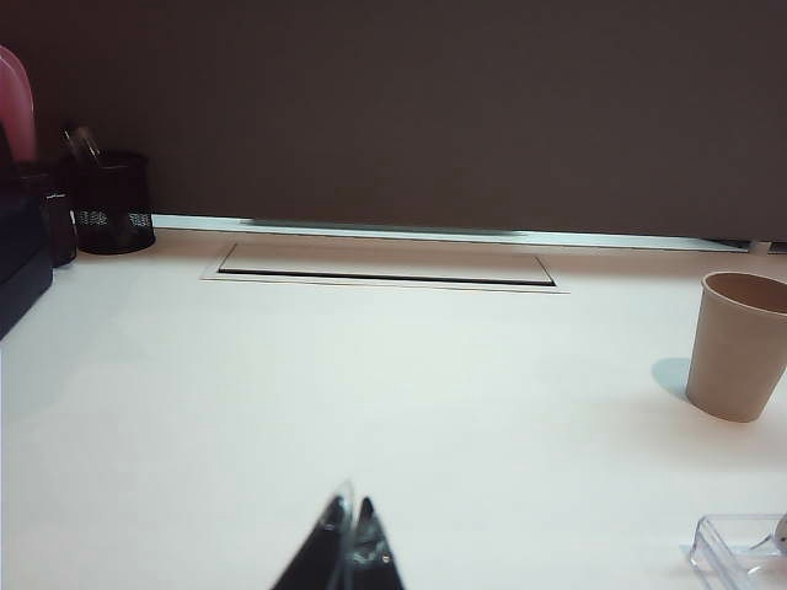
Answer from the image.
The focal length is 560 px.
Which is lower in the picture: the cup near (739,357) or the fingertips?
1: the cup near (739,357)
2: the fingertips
2

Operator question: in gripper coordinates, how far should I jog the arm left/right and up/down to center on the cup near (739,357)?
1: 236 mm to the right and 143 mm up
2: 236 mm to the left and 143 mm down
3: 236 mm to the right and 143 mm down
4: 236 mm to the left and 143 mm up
3

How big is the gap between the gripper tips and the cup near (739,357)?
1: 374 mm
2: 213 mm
1

